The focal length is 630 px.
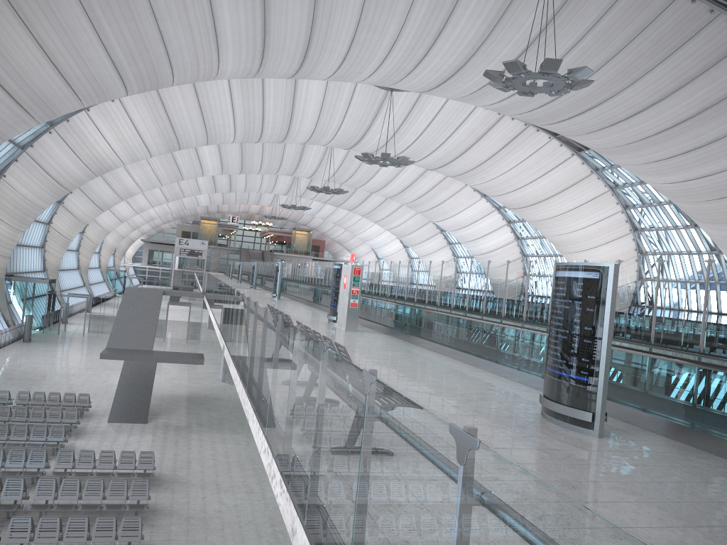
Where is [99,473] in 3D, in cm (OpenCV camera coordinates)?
(-724, 552, 1728)

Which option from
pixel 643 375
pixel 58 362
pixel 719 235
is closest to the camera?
pixel 643 375

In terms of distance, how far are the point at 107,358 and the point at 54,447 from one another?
12.8 feet

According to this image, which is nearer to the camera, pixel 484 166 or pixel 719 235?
pixel 719 235

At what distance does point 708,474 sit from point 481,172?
46.5 meters

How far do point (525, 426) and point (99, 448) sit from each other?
58.5 feet

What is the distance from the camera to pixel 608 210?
50.0 metres

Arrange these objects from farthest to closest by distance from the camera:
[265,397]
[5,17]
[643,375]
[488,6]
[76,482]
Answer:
[488,6] > [5,17] > [76,482] > [643,375] > [265,397]

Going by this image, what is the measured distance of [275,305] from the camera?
2624cm

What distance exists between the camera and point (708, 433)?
6.62 meters

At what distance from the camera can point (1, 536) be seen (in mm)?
13145

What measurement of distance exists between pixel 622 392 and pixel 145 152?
42.6m

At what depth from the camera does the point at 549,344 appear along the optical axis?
25.1 feet

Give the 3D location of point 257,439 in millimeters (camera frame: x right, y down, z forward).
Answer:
(-1028, 1619, 6097)

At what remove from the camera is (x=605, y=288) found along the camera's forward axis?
681 cm

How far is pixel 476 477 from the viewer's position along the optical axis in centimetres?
165

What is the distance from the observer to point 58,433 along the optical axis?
2066 cm

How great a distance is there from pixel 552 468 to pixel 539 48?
2682 centimetres

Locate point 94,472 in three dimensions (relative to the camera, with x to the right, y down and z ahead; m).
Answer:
(-7.47, 5.56, 17.47)

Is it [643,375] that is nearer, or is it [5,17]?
[643,375]

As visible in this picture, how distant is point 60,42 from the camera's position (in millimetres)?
23664

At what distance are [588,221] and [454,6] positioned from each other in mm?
29969

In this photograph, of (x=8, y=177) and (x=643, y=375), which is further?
(x=8, y=177)
